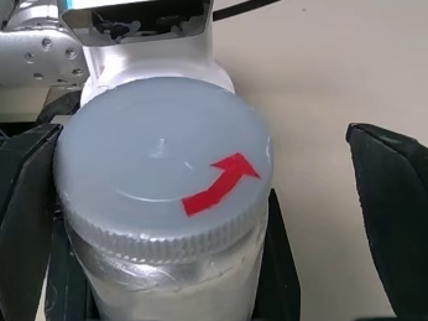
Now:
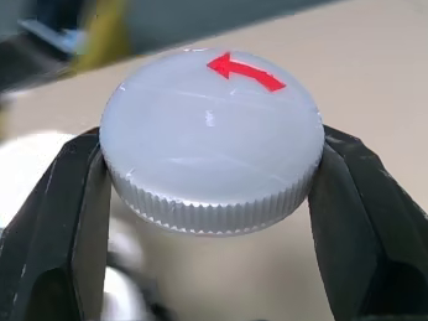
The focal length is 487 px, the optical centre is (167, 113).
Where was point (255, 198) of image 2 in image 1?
moved
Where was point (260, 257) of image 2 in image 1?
[338, 179]
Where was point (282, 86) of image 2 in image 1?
moved
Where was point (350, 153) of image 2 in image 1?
on the gripper
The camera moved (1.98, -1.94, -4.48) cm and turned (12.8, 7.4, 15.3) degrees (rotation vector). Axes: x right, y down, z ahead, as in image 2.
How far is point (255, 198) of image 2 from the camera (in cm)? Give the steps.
Same point in image 1: it moved, so can't triangulate
Estimated depth ~ 9.9 cm
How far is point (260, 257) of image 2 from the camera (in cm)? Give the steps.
Same point in image 1: (338, 179)
Lens distortion: small
Corrected for the turn = (338, 179) rotated by (-12.8, -7.4, -15.3) degrees = (302, 248)
Disparity in x = 302 - 260 = 42 px
Pixels from centre = 302 - 167 = 135 px
Depth = (focal length * move right - pixels from centre * move ahead) / disparity = (487 * 1.98 - 135 * (-4.48)) / 42 = (964.26 - (-604.8)) / 42 = 1569.06 / 42 = 37.4 cm
